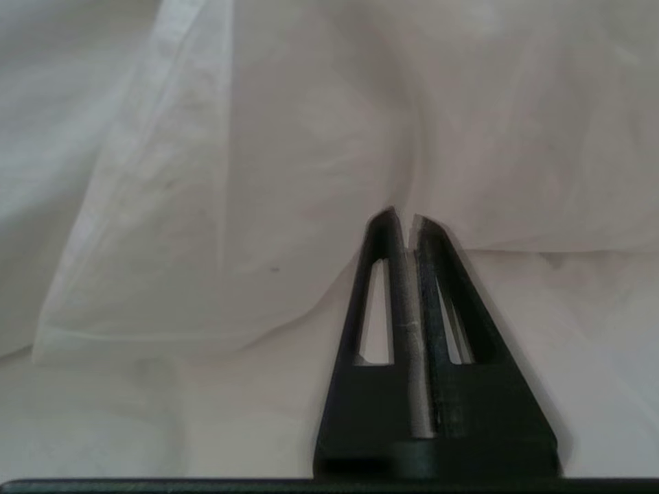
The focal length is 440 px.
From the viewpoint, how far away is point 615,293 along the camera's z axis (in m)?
0.20

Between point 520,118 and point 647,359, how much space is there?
0.14m

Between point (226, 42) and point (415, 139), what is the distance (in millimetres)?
55

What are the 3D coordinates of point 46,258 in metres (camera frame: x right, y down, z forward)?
(-0.083, 0.003, 0.139)

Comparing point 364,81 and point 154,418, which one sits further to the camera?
point 154,418

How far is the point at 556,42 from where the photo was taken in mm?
108

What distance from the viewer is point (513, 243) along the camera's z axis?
0.17 meters

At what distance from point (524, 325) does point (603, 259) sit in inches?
2.31

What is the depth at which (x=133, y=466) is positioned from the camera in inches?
6.62

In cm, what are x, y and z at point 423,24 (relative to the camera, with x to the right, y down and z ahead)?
(2.2, -5.2, 10.2)

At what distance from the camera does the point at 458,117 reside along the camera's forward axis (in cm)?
11.9

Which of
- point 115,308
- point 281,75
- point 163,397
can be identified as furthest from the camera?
point 163,397

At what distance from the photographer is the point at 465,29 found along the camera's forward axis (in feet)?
0.34

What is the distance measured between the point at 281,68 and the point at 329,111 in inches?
0.61

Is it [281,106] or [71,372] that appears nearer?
[281,106]

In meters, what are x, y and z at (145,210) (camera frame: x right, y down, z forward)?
(-0.049, -0.010, 0.125)

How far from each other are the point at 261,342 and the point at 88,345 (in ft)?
0.21

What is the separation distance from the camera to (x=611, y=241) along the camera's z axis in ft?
0.57

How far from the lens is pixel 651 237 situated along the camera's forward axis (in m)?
0.17

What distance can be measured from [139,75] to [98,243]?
47mm

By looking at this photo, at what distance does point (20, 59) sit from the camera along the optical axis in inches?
5.12

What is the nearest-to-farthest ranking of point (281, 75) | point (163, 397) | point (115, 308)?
1. point (281, 75)
2. point (115, 308)
3. point (163, 397)
